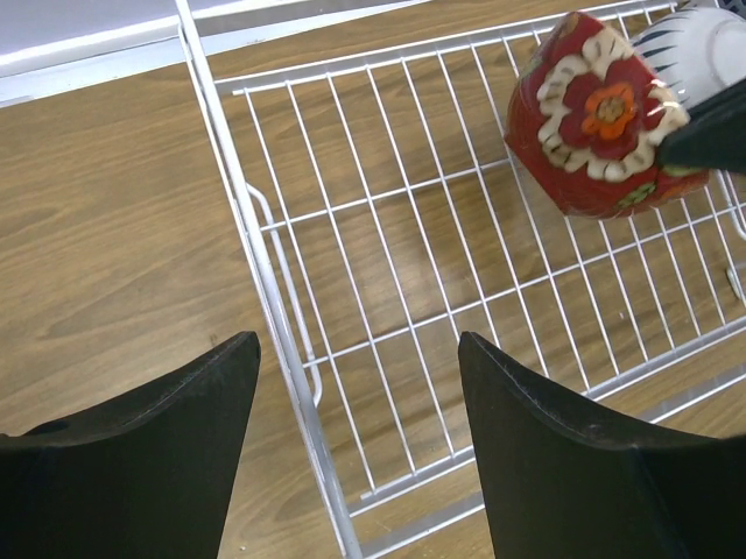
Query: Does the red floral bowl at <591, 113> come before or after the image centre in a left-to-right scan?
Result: after
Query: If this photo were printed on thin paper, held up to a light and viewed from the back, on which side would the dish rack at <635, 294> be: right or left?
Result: left
